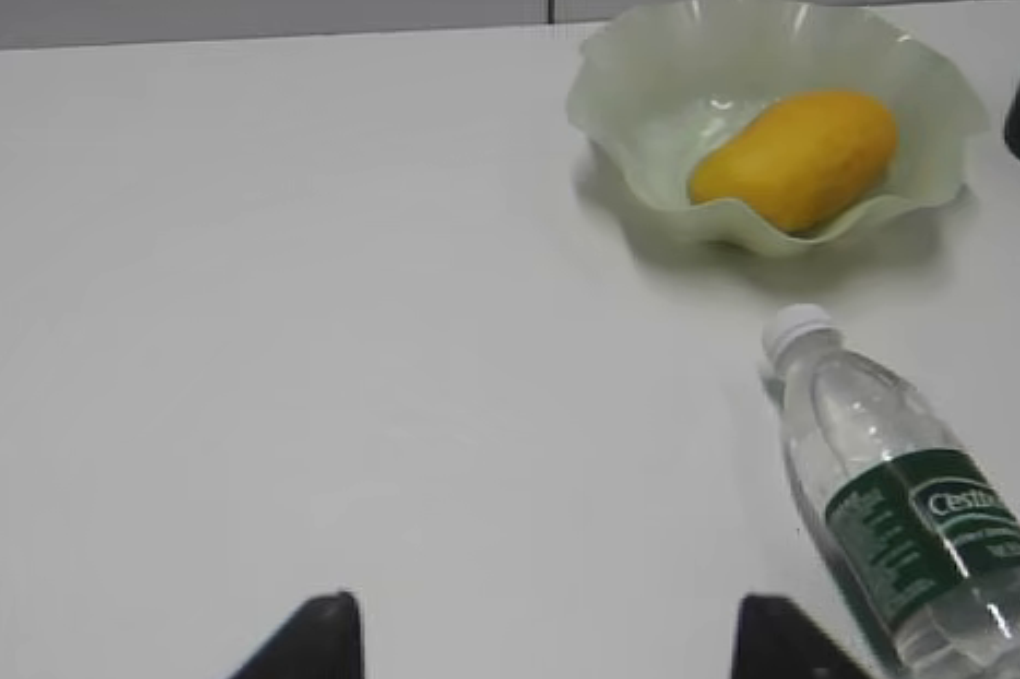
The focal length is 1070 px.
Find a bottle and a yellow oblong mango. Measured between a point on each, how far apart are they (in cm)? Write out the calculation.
Bottle: at (983, 621), depth: about 35.1 cm
Yellow oblong mango: at (822, 145), depth: about 52.9 cm
Difference across the image: about 19.4 cm
Depth difference = 52.9 - 35.1 = 17.8 cm
Distance = sqrt(difference across the image^2 + depth difference^2) = sqrt(19.4^2 + 17.8^2) = 26.3 cm
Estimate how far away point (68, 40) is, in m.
0.679
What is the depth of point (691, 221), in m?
0.516
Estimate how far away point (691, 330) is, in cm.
50.9
